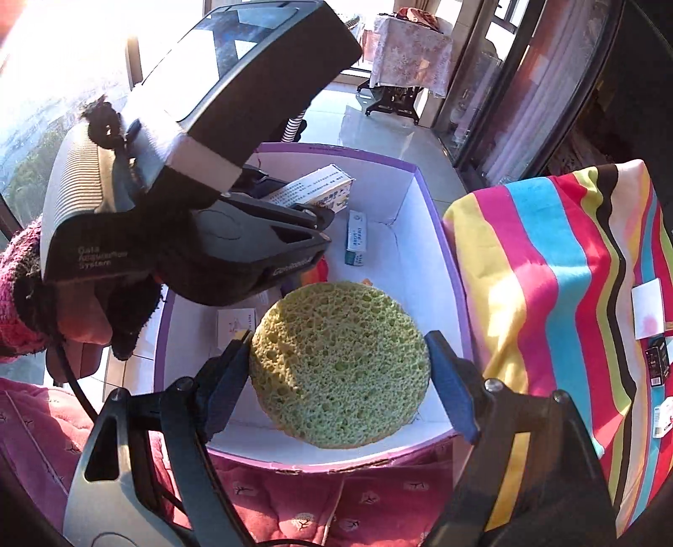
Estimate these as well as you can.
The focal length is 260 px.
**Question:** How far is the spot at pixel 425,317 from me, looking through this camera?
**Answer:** 272 mm

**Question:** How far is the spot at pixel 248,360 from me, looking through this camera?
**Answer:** 103 mm

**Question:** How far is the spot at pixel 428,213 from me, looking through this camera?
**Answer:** 273 mm

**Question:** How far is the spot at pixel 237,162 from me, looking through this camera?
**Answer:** 64 mm

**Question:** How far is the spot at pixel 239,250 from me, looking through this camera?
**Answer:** 76 mm

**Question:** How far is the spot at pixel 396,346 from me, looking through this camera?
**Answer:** 104 mm

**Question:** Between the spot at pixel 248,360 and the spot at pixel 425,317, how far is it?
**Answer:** 216 mm

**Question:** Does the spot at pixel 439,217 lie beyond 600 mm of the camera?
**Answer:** nope

